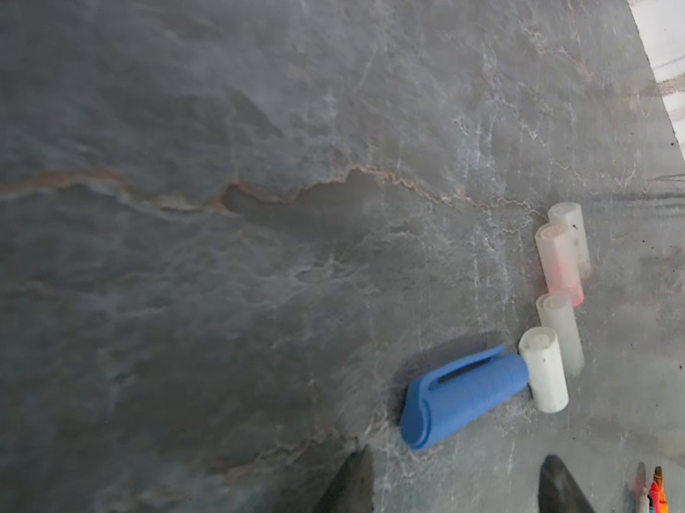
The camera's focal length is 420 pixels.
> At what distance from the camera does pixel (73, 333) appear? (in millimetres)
72 millimetres.
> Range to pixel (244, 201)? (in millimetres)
87 millimetres.
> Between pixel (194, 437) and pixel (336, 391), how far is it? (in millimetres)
30 millimetres.
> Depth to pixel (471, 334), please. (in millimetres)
137 millimetres.
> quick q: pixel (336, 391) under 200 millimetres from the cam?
Yes.
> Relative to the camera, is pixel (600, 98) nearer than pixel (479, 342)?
No.
